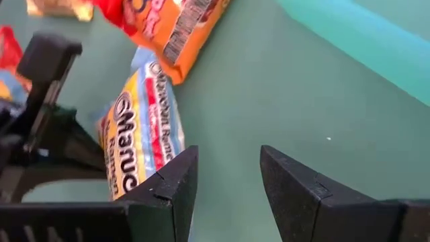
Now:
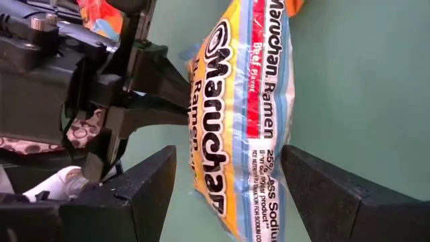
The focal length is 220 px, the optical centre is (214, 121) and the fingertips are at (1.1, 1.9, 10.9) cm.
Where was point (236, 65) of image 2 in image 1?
[140, 121]
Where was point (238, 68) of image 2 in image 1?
[142, 123]
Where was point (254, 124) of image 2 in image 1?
[160, 160]
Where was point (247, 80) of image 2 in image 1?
[149, 130]
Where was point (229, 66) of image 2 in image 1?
[134, 122]
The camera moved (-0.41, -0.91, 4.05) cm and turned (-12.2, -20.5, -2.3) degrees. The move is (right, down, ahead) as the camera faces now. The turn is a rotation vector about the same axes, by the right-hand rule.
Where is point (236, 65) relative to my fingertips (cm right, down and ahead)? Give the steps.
Same point in image 1: (140, 121)
Lens distortion: small, but the shift is too small to rely on once the turn is undone
Estimated depth ≈ 9.7 cm
Right of the camera = (x - centre x) · depth / focal length = (236 - 214) · 9.7 / 220 = 1.0 cm
Down from the camera = (y - centre y) · depth / focal length = (65 - 121) · 9.7 / 220 = -2.5 cm
Offset = (right, down, depth) - fingertips = (1.0, -2.5, 9.7) - (1.1, 1.9, 10.9) = (-0.1, -4.4, -1.2) cm
Between the fingers? no
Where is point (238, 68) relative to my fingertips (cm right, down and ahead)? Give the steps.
Same point in image 1: (142, 123)
Lens distortion: small
Corrected for the turn = (142, 123) rotated by (12.2, 20.5, 2.3) degrees = (224, 75)
Disparity in x = 224 - 238 = -14 px
Pixels from centre = 224 - 214 = 10 px
Depth = (focal length · move right - pixels from centre · move ahead) / disparity = (220 · (-0.41) - 10 · 4.05) / (-14) = (-90.2 - 40.5) / (-14) = -130.7 / (-14) = 9.3 cm
Right of the camera = (x - centre x) · depth / focal length = (238 - 214) · 9.3 / 220 = 1.0 cm
Down from the camera = (y - centre y) · depth / focal length = (68 - 121) · 9.3 / 220 = -2.2 cm
Offset = (right, down, depth) - fingertips = (1.0, -2.2, 9.3) - (1.1, 1.9, 10.9) = (-0.1, -4.1, -1.6) cm
Between the fingers? no
